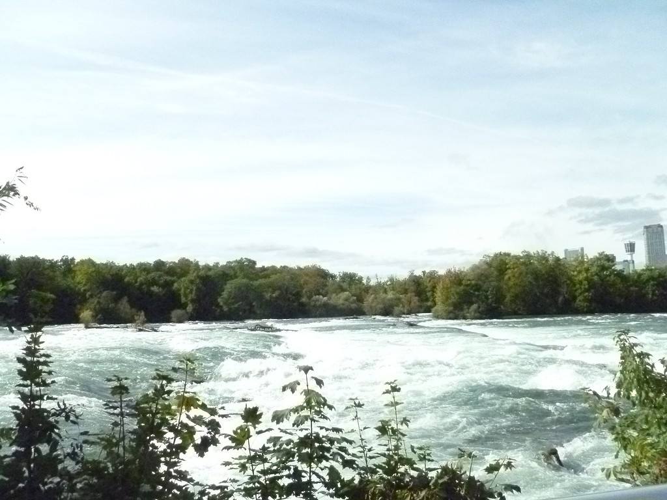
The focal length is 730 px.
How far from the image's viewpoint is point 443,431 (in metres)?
11.9

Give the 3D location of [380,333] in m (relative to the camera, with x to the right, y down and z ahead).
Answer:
(2.00, 3.57, 31.25)

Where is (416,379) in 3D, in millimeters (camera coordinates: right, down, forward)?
(1912, 2992, 16734)

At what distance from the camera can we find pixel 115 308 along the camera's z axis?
36.6 meters

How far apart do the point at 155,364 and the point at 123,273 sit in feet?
70.8

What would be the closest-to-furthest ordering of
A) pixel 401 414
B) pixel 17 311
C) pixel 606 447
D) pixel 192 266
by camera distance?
1. pixel 17 311
2. pixel 606 447
3. pixel 401 414
4. pixel 192 266

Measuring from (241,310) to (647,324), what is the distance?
23644mm

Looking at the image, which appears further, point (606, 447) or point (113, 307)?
point (113, 307)

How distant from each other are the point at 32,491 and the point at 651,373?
4.30m

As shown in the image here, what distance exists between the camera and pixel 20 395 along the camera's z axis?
3.25m

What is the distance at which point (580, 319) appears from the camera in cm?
4056

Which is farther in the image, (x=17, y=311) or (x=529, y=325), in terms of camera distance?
(x=529, y=325)

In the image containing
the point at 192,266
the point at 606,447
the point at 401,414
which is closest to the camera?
the point at 606,447

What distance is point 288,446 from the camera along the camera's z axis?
374 cm

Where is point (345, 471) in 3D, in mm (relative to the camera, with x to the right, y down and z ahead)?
(110, 2020, 6641)

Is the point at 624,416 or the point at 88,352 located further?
the point at 88,352

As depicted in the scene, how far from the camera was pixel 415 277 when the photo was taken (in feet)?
181

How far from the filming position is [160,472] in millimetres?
3232

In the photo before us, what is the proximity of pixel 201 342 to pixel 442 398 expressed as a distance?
11.2 metres

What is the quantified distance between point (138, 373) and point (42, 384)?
46.0ft

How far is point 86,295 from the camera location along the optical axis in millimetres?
29531

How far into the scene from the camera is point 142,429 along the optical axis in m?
3.39

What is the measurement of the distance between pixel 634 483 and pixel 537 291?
47195mm
